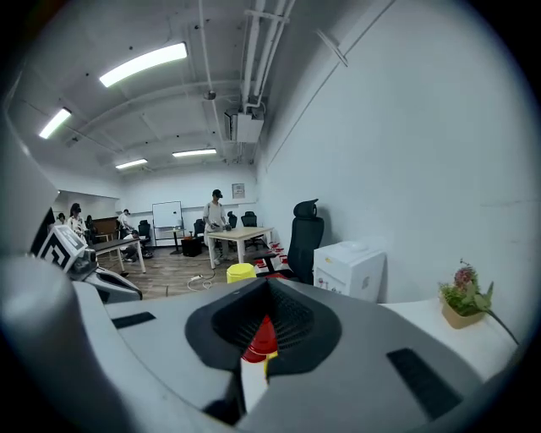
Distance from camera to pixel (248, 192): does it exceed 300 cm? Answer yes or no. yes
